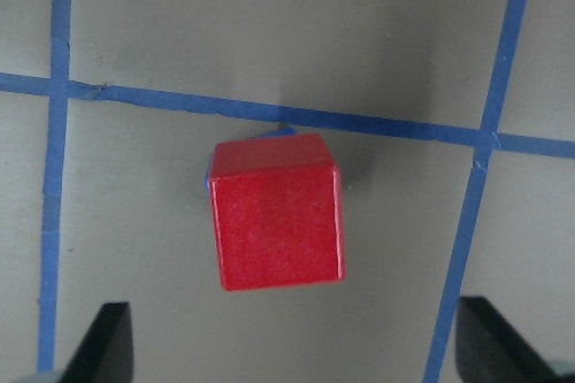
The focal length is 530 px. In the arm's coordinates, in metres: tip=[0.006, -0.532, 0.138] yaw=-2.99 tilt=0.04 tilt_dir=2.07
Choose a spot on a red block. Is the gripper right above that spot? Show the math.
Red block: at (275, 186)
Spot straight below the gripper: (279, 248)
Offset right in the image ≈ -0.001 m
Offset up in the image ≈ 0.024 m
Image right, in the arm's axes = (cos(yaw), sin(yaw)) = (cos(-2.99), sin(-2.99)) = (-0.989, -0.151)
Image up, in the arm's axes = (-sin(yaw), cos(yaw)) = (0.151, -0.989)
Move = offset right * image right + offset up * image up = -0.001 * (-0.989, -0.151) + 0.024 * (0.151, -0.989) = (0.005, -0.024) m
New position = tip + move = (0.006, -0.532) + (0.005, -0.024) = (0.011, -0.556) m
Length of the move = sqrt(0.005^2 + (-0.024)^2) = 0.025 m
Lined up (within 0.02 m)? 0.025 >= 0.02, so no
